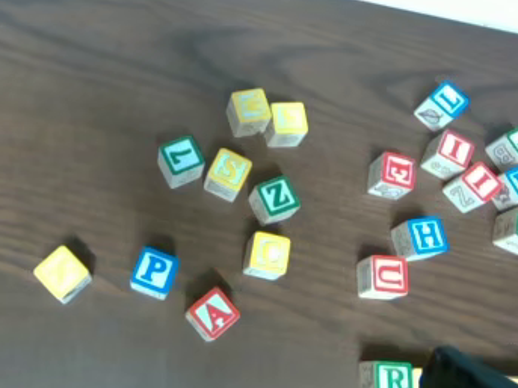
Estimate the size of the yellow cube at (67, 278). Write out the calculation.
Physical size ≈ 3.4 cm
Endpoints: (47, 258), (79, 290)
Size in the image = sqrt((79 - 47)^2 + (290 - 258)^2) = 45 px
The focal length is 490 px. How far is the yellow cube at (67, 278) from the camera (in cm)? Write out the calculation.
Distance from the camera = focal length * physical size / size in the image = 490 * 3.4 / 45 = 37.0 cm
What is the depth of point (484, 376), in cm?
7.8
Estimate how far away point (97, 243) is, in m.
0.409
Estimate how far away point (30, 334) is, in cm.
38.0
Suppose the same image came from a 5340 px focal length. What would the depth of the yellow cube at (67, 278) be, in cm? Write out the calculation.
Distance from the camera = focal length * physical size / size in the image = 5340 * 3.4 / 45 = 403.5 cm
